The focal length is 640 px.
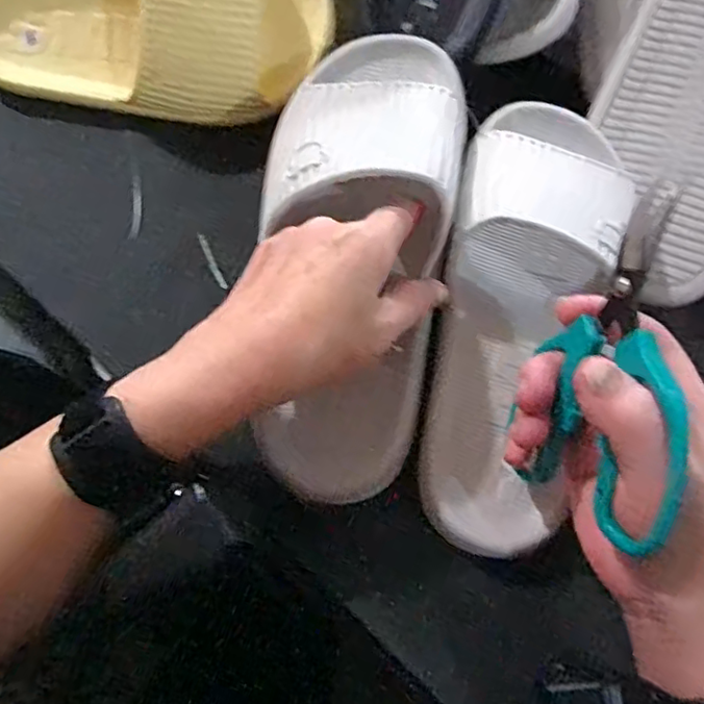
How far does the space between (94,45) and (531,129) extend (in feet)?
0.99

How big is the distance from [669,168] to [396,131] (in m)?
0.18

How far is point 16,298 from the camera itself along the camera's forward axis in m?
0.76

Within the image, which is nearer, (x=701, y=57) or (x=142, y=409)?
(x=142, y=409)

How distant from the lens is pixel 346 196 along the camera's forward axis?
0.37 metres

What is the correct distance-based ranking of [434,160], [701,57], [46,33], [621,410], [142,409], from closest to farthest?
[621,410], [142,409], [434,160], [701,57], [46,33]

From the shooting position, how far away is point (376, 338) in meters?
0.30

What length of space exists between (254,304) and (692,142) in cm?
29.5

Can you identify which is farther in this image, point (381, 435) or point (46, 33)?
point (46, 33)

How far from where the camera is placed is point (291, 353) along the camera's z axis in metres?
0.27

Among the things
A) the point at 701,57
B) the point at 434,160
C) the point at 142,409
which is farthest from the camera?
the point at 701,57

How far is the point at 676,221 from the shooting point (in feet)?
1.29

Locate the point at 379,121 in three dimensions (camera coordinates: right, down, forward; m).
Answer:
(0.015, -0.122, 0.340)

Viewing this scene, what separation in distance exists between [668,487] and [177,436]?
191 millimetres

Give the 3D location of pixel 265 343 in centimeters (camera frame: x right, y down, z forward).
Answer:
(-3.7, -0.4, 27.2)

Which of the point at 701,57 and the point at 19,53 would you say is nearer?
the point at 701,57

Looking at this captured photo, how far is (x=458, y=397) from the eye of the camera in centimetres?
34.7

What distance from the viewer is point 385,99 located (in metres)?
0.35

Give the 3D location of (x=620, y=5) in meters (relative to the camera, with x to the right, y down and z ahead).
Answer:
(0.179, -0.231, 0.429)

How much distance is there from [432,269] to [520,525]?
0.14 metres

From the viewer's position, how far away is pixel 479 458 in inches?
13.40

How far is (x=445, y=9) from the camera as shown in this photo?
41.6cm

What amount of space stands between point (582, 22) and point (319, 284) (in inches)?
12.84
